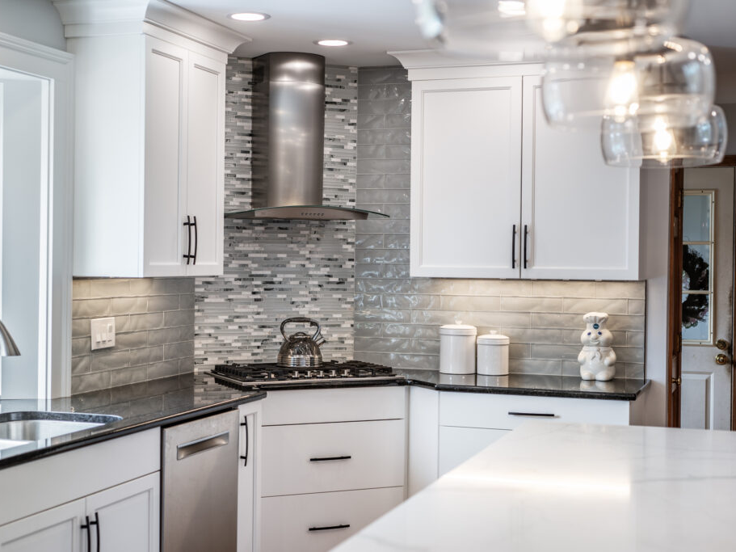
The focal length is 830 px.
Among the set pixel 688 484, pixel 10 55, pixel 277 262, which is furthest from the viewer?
pixel 277 262

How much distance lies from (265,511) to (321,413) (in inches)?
18.3

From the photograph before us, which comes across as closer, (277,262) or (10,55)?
(10,55)

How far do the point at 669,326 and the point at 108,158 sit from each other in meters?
2.62

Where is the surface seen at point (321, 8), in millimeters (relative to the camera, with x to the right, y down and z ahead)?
(-183, -1044, 3219)

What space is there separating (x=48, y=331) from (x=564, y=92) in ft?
7.75

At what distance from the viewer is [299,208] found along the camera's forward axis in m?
3.71

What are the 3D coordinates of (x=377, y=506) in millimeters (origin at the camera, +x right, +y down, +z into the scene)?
(43, 1017, 3650)

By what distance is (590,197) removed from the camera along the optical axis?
12.1ft

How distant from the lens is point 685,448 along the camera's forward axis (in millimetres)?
2192

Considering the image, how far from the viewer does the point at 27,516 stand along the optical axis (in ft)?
7.03

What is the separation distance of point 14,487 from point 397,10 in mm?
2189

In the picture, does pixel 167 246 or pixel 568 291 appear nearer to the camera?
pixel 167 246

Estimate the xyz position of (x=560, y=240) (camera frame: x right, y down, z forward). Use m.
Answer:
(0.86, -0.16, 3.70)

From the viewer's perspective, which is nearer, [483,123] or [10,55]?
[10,55]

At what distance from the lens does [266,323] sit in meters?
4.07

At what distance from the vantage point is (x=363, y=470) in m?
3.63

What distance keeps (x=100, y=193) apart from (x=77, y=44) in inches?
23.1

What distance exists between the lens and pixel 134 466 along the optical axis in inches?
101

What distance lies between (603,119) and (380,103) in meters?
2.84

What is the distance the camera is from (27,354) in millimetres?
3038

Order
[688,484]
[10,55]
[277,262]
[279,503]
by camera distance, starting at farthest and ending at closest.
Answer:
[277,262], [279,503], [10,55], [688,484]

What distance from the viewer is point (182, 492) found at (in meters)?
2.80
